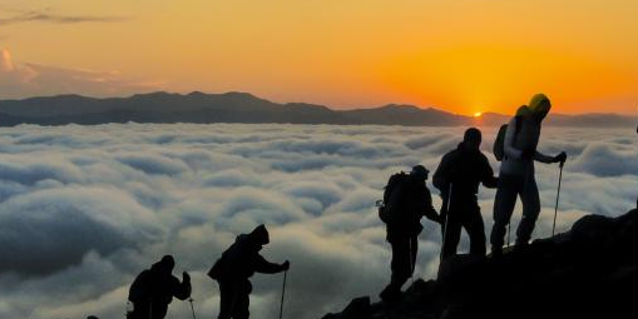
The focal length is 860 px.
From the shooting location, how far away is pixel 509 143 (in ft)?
41.2

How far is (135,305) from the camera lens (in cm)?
1756

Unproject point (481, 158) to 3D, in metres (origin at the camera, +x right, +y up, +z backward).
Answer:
(2.54, 0.02, -13.23)

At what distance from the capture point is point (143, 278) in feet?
57.1

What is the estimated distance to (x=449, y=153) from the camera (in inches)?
532

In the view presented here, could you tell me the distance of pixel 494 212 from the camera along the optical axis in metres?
13.2

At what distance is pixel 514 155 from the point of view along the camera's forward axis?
1251 centimetres

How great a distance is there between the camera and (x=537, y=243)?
13407mm

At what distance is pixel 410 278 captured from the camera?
1639 cm

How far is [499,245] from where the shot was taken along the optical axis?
1326cm
